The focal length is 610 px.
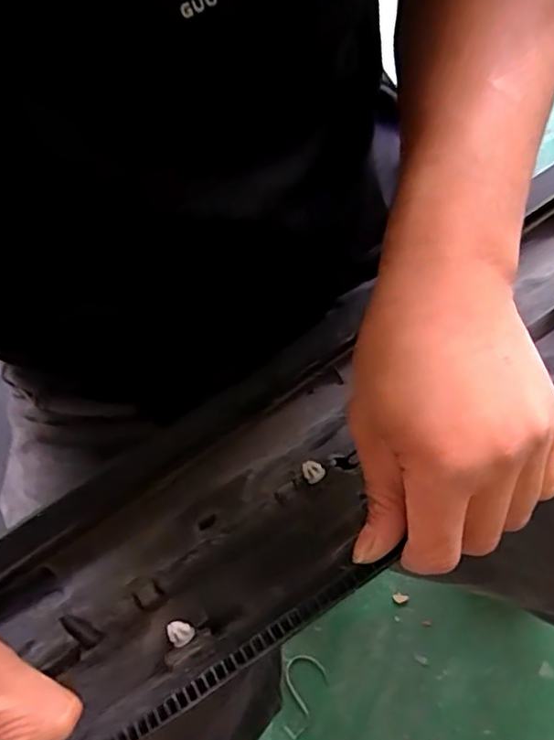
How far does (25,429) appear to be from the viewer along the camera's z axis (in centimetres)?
51.4

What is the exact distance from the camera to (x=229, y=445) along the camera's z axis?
42.1 centimetres

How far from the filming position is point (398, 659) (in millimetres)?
909

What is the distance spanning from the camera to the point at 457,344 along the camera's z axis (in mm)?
243

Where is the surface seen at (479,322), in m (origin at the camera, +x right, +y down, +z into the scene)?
(0.088, -0.018, 0.250)

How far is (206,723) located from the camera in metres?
0.51

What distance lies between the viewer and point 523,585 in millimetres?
424

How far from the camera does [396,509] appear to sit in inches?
10.54

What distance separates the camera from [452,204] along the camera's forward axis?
0.863 feet

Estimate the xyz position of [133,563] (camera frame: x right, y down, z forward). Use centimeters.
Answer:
(-8.5, 12.8, 40.1)

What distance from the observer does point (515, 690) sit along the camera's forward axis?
2.750ft
